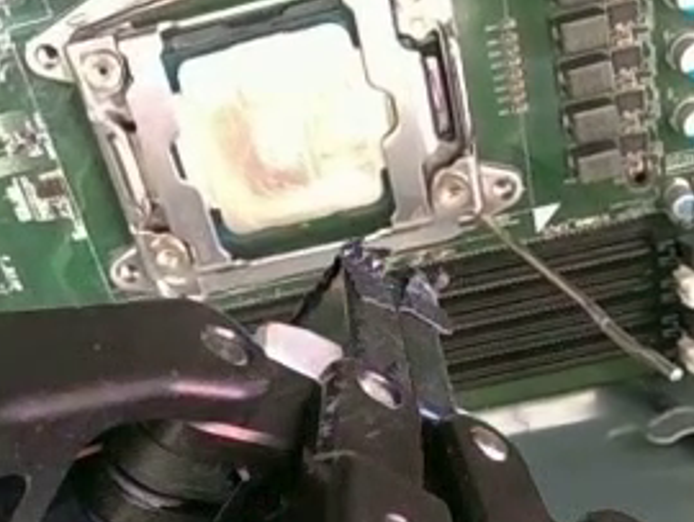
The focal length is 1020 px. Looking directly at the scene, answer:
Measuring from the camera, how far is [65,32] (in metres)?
0.226

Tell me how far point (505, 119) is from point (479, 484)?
5.55 inches

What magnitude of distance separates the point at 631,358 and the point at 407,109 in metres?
0.094

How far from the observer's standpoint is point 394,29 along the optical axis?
22.6cm

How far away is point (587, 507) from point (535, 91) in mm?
99

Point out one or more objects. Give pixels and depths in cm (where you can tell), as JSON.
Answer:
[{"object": "thin wire lever", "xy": [584, 299]}, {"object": "cpu cover", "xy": [155, 99], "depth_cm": 22.8}]

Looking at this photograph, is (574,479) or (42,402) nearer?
(42,402)

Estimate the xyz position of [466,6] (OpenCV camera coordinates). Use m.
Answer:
(0.026, -0.054, 0.229)

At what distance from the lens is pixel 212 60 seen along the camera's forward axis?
0.736 feet

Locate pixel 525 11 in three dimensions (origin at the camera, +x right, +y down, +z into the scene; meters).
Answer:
(0.038, -0.053, 0.230)

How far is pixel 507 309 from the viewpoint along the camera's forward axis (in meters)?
0.261

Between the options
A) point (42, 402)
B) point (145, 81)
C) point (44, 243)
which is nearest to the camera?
point (42, 402)

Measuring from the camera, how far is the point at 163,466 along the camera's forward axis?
104 mm

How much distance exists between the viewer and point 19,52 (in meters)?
0.230

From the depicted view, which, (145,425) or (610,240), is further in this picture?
(610,240)

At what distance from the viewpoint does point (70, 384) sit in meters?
0.091

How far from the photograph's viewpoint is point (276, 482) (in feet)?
0.367

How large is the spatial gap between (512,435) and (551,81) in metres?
0.094
